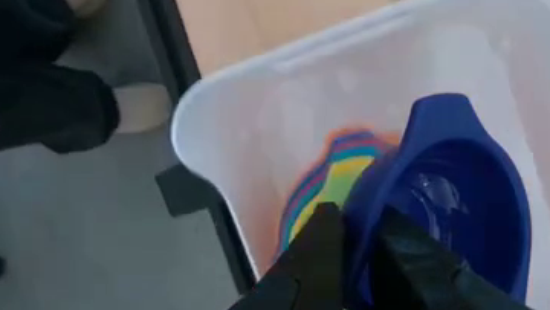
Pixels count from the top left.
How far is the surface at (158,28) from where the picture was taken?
25.4 centimetres
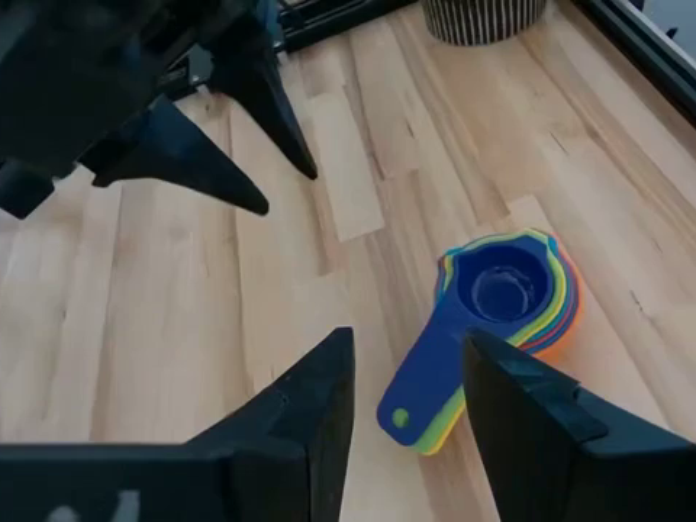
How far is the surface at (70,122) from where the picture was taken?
14.4 centimetres
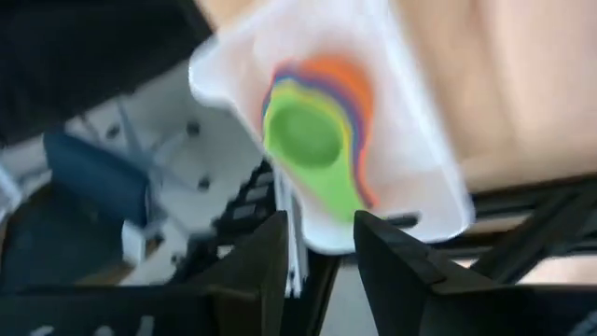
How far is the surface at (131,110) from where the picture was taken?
146.5 centimetres
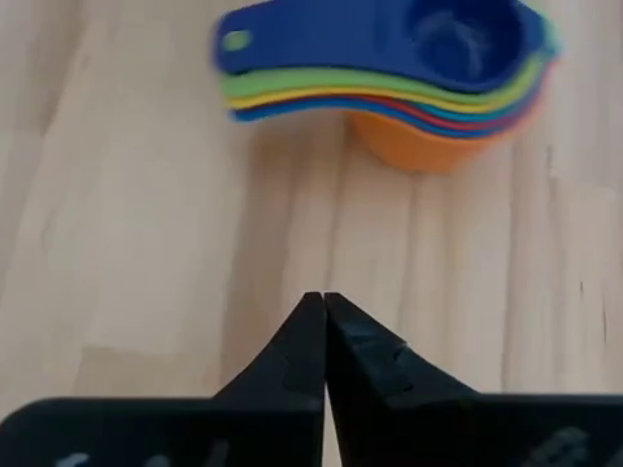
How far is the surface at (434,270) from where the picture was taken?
22.7 centimetres
